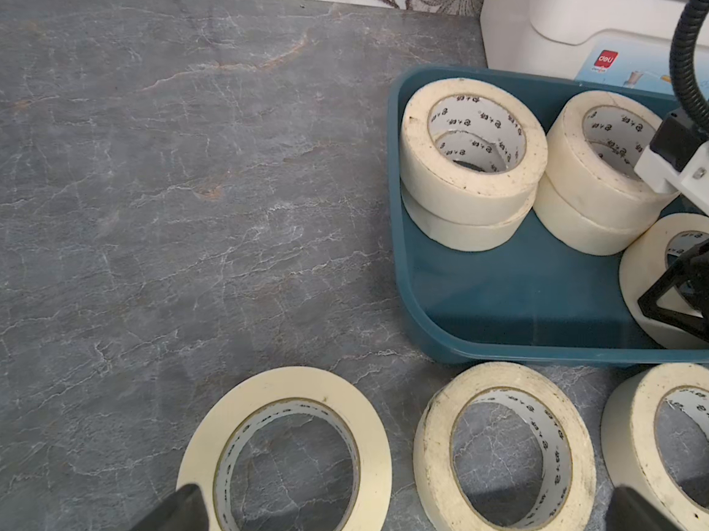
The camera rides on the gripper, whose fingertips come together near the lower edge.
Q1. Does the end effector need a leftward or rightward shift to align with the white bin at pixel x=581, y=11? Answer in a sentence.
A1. With respect to the fingers, the white bin at pixel x=581, y=11 is located on the right.

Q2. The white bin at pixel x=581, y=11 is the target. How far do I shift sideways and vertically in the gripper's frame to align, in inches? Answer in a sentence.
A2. The in-plane displacement from the gripper axis to the white bin at pixel x=581, y=11 amounts to 5.6 in to the right and 4.6 in up.

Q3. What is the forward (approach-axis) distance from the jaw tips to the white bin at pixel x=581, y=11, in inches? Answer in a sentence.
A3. The remaining forward travel before the fingers are even with the white bin at pixel x=581, y=11 is 12.4 in.

